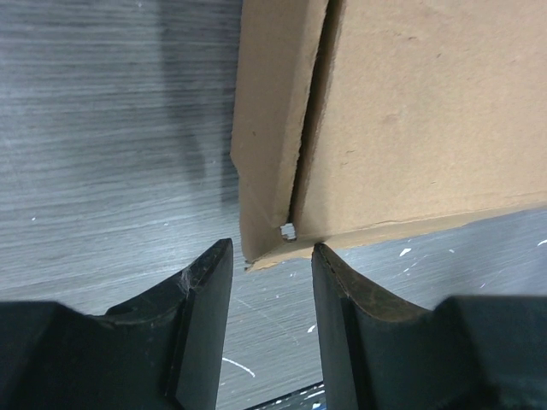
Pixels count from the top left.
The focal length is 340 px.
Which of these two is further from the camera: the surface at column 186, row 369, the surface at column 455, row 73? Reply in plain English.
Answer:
Probably the surface at column 455, row 73.
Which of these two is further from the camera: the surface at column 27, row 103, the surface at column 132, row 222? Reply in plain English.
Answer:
Probably the surface at column 132, row 222.
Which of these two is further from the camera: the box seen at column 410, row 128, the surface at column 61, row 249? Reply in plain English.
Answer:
Probably the surface at column 61, row 249.
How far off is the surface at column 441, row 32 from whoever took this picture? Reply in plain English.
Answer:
The surface at column 441, row 32 sits about 10.5 cm away.
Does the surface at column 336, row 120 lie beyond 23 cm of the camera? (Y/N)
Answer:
N
